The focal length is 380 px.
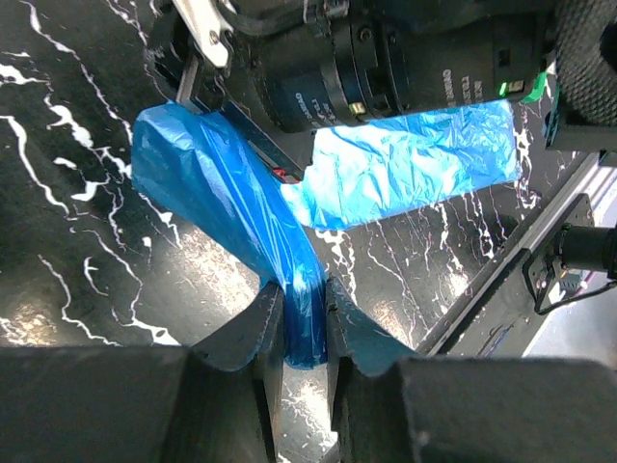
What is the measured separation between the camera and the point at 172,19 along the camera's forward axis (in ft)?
0.48

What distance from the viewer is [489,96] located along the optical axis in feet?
0.45

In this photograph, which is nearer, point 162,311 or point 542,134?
point 162,311

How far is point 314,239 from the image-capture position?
0.33m

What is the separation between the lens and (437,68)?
13.3 cm

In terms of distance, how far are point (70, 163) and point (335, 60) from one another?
0.18 m

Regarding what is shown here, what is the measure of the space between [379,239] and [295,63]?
0.803 feet

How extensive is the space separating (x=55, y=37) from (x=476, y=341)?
506mm

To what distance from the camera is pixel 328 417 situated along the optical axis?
13.90 inches

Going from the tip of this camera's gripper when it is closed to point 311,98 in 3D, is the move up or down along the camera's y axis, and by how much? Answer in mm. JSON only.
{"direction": "up", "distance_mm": 76}

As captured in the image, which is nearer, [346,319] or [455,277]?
[346,319]

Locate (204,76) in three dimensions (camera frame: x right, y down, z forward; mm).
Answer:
(-39, -60, 141)

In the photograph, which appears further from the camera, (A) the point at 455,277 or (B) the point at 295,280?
(A) the point at 455,277

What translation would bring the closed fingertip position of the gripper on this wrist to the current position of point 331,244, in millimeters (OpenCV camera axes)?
(21, -11, 191)

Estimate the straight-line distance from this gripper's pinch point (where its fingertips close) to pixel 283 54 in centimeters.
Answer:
9.2

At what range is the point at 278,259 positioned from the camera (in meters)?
0.13

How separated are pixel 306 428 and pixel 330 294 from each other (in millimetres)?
271

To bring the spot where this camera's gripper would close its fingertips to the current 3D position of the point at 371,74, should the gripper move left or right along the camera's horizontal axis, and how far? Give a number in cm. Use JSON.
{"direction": "right", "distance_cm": 2.5}

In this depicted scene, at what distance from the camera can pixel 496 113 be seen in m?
0.35

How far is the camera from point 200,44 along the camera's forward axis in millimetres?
137

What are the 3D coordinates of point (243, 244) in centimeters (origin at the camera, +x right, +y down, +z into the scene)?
(-2.3, 0.3, 13.3)

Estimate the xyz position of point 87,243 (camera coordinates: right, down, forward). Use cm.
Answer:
(-14.2, 0.5, 23.8)

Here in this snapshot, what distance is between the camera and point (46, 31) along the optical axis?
219mm

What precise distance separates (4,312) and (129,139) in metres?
0.13

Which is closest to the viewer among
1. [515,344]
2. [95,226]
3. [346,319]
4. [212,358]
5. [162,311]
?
[212,358]

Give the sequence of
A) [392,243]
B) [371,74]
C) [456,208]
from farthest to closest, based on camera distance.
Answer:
[456,208]
[392,243]
[371,74]

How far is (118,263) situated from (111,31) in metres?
0.15
